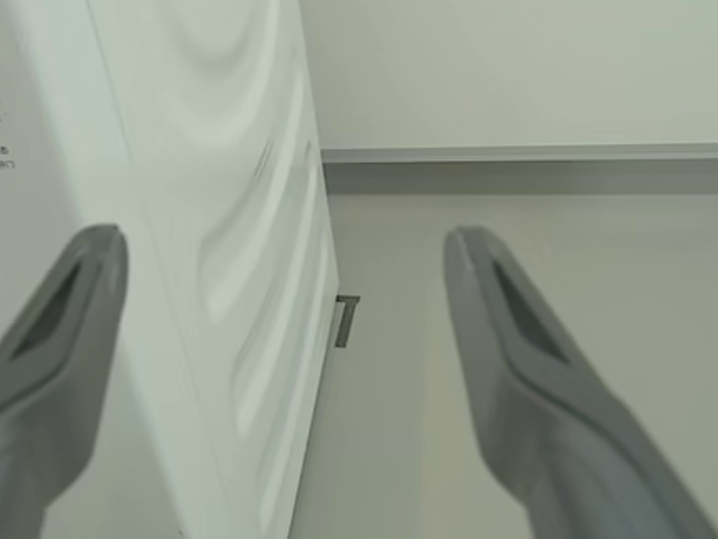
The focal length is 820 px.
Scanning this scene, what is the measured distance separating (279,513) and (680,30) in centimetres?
68.4

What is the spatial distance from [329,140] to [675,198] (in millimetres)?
443

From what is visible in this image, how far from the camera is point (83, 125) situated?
0.322 m

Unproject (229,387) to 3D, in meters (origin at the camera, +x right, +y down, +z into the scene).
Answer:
(-0.087, 0.076, 0.517)

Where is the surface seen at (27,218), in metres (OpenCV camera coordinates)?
(-0.141, -0.021, 0.324)

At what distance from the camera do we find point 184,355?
0.437 metres

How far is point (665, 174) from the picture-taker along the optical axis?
3.704ft

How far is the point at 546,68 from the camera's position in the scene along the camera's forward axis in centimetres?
98.1

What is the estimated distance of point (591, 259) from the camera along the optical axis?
3.253 feet

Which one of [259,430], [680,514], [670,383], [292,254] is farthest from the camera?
[670,383]

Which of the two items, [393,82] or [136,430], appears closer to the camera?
[136,430]

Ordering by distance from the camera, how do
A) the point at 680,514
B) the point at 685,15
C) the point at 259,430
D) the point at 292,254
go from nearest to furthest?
the point at 680,514, the point at 259,430, the point at 292,254, the point at 685,15

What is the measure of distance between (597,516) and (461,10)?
0.934 meters

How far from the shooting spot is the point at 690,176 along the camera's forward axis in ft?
3.684

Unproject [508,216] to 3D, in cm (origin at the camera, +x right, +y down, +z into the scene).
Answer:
(18.0, -6.9, 107.3)

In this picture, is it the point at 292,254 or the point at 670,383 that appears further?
the point at 670,383

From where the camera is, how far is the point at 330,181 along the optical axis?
1.198 metres

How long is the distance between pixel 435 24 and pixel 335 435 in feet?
1.602

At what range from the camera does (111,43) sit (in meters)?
0.348

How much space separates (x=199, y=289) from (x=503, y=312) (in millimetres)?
378

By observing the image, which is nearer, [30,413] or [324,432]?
[30,413]

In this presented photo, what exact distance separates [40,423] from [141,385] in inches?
12.44

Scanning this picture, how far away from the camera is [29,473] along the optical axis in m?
0.075
